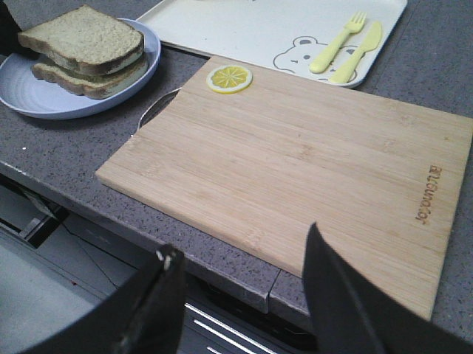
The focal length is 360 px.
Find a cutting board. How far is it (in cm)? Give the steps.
Location: (275, 158)
Endpoints: (130, 139), (452, 219)
Size in the image = sqrt((452 - 130)**2 + (219 - 139)**2) = 332 px
Actual size ~ 32.7 cm
Depth = focal length * actual size / size in the image = 360 * 32.7 / 332 = 35.5 cm
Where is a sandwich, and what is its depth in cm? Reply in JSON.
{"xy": [92, 51], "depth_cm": 46.8}
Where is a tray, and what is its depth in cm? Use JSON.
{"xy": [281, 35], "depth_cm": 55.3}
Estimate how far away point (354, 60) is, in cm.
48.8
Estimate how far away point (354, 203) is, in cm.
33.1
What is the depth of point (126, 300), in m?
0.080
